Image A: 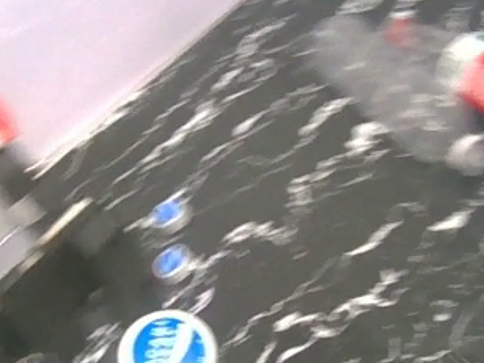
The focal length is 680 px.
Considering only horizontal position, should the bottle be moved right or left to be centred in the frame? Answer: left
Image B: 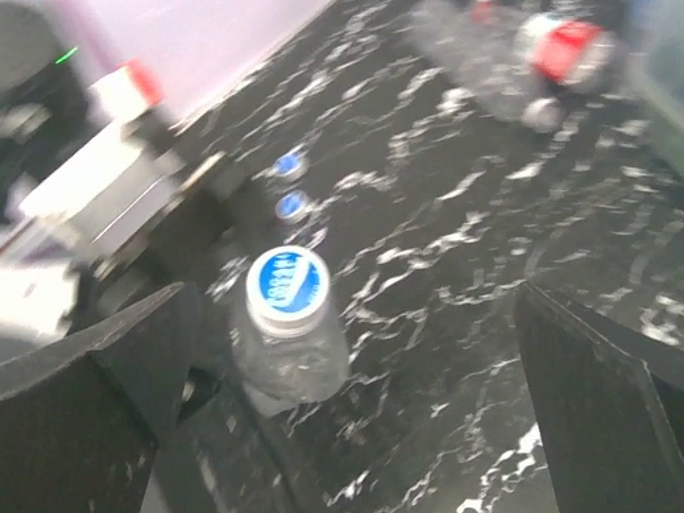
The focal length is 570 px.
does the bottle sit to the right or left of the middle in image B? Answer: right
